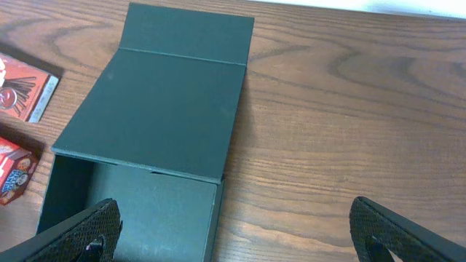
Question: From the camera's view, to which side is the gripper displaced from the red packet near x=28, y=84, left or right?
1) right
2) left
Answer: 1) right

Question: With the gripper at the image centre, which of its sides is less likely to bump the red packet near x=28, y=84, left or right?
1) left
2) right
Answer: 2) right

